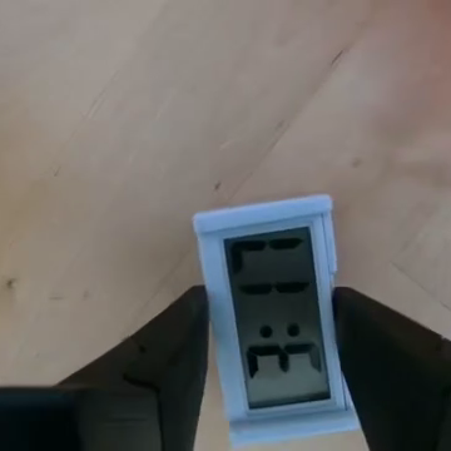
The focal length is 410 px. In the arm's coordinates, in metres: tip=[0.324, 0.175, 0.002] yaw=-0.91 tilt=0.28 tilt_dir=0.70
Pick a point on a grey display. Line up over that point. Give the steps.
Grey display: pixel (281, 318)
Spot straight below the gripper: (270, 301)
Offset right in the picture ≈ 0.003 m
Offset up in the picture ≈ -0.004 m
Picture right, in the arm's axes = (cos(yaw), sin(yaw)) = (cos(-0.91), sin(-0.91)) = (0.614, -0.790)
Picture up, in the arm's axes = (-sin(yaw), cos(yaw)) = (0.790, 0.614)
Move = offset right × picture right + offset up × picture up = 0.003 × (0.614, -0.790) + (-0.004) × (0.790, 0.614) = (-0.001, -0.005) m
Goal = tip + move = (0.324, 0.175) + (-0.001, -0.005) = (0.323, 0.170) m
Distance to move = √((-0.001)² + (-0.005)²) = 0.005 m
Lined up already (within 0.02 m)? 0.005 < 0.02, so yes
